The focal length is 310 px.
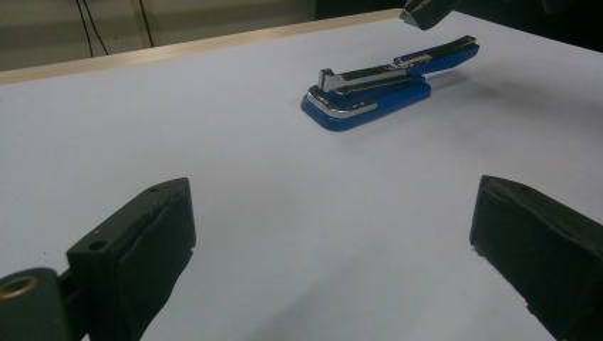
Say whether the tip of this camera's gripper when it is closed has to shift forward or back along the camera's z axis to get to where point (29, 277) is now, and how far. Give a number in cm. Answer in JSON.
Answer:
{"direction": "back", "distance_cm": 5.4}

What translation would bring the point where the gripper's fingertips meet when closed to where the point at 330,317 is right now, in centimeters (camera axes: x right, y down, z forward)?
(0.4, 6.4, 3.6)

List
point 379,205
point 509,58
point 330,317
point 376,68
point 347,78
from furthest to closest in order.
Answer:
point 509,58
point 376,68
point 347,78
point 379,205
point 330,317

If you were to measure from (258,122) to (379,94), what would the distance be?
114 millimetres

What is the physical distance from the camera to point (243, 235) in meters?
0.18

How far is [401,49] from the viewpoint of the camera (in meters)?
0.42

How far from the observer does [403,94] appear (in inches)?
11.66

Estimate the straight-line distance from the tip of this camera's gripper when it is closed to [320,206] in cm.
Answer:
8.9

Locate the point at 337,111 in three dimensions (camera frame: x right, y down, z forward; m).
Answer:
(0.030, -0.049, 0.258)

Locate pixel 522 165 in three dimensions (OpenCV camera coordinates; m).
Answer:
(0.176, -0.004, 0.244)

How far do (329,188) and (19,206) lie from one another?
19.4cm

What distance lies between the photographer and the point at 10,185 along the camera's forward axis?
200 mm

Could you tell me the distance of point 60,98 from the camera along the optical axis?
28.0 cm

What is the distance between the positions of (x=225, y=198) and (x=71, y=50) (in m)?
1.29

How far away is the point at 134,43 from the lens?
127.8 centimetres

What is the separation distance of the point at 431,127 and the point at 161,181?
0.747 ft

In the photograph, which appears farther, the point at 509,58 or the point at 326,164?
the point at 509,58

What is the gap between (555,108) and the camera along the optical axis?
316 mm

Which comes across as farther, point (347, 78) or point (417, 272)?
point (347, 78)

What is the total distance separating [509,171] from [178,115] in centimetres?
27.6

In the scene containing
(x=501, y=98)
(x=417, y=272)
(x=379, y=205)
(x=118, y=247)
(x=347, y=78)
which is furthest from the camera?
(x=501, y=98)

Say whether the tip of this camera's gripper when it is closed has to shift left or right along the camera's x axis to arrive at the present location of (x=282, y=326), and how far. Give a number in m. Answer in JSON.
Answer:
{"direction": "left", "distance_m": 0.019}

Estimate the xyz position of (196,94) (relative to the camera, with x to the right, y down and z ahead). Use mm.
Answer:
(-101, -74, 298)

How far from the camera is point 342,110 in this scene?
26.0cm

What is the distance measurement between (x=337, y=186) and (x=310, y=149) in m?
0.04

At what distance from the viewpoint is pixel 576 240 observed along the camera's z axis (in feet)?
0.20

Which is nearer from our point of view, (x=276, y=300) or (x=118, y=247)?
(x=118, y=247)
